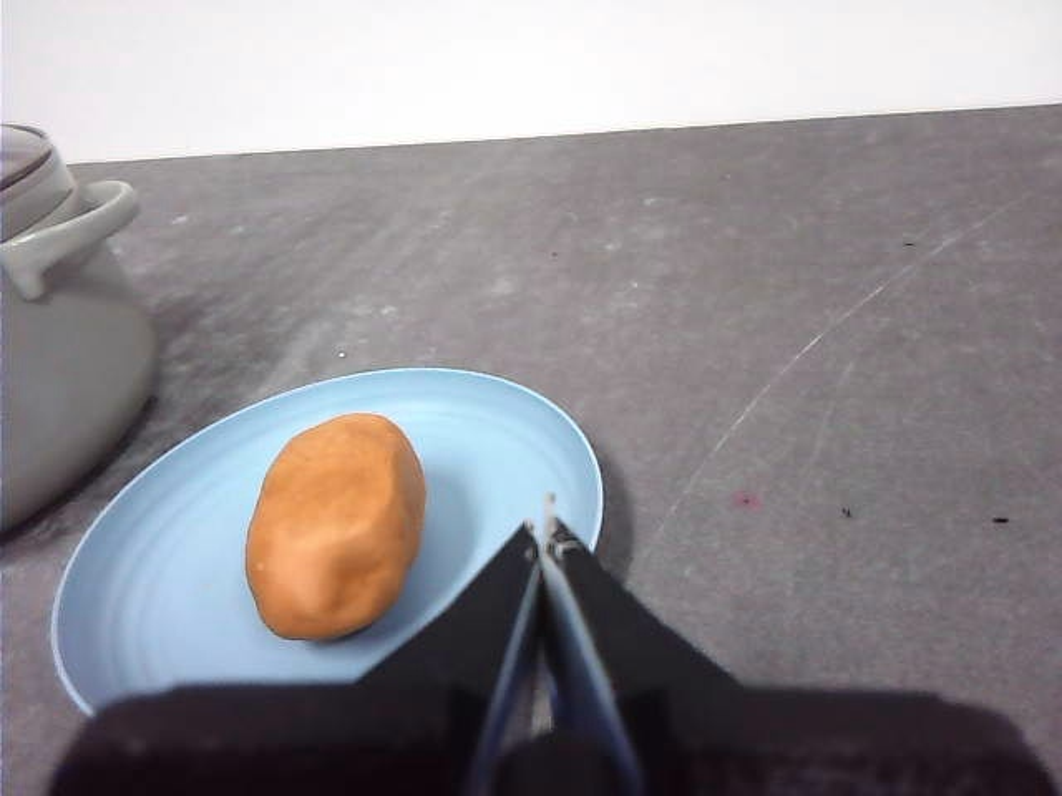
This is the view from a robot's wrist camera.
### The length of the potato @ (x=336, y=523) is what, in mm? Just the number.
81

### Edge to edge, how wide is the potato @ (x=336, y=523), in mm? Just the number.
56

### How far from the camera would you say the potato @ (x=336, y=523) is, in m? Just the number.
0.233

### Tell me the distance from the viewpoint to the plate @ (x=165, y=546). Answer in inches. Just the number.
12.0

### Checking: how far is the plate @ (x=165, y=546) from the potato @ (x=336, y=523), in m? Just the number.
0.115

